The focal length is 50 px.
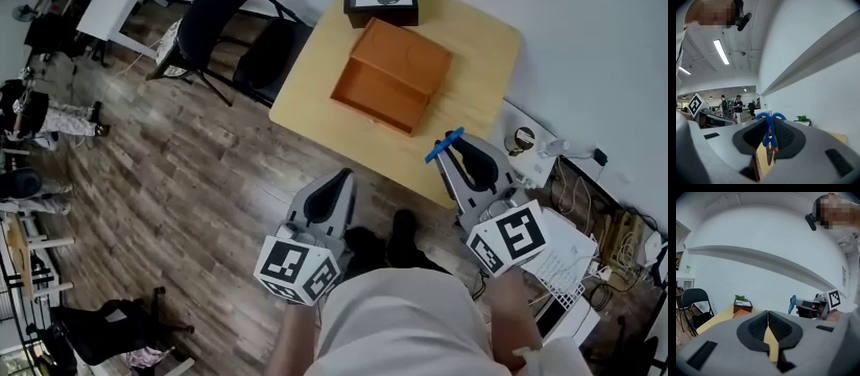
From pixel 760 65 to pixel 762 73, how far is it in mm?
419

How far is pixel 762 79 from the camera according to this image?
7.271ft

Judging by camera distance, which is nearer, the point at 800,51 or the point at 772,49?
the point at 800,51

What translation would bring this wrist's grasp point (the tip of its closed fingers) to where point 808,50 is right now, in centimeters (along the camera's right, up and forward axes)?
(34.0, 40.4, 21.7)

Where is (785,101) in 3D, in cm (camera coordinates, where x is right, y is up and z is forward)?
(33.8, -17.9, 101.4)

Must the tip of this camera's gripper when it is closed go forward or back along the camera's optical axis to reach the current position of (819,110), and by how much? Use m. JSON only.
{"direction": "forward", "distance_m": 0.292}

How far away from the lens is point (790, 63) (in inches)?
21.56

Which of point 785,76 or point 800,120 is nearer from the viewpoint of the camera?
point 800,120

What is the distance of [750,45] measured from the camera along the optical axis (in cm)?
153.4

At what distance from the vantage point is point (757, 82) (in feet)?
11.405

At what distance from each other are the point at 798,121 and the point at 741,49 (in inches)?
108.09

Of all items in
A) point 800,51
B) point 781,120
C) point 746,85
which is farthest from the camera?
point 746,85

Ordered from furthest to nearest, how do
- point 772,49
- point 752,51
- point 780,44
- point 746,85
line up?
point 746,85 > point 752,51 > point 772,49 > point 780,44

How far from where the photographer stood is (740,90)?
17.507ft

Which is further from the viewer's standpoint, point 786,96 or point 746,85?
point 746,85

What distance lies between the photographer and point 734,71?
3.188 meters

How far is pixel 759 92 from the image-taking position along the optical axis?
131.88 inches

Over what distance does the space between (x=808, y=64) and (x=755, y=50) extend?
2255mm

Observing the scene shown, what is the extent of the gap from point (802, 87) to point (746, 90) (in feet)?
17.904

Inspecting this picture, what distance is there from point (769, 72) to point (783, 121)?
130.6 centimetres

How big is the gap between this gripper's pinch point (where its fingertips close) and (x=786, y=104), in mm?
959

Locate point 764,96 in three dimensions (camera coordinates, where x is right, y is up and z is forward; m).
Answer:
(-0.180, -0.237, 2.845)

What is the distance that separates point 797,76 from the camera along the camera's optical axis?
2.171 feet

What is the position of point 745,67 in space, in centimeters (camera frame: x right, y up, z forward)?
(-143.8, 158.5, 315.8)

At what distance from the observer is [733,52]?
1.710 meters

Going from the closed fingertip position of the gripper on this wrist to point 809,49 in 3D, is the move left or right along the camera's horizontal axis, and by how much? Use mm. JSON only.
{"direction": "right", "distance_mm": 340}

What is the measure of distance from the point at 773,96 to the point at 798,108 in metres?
0.941
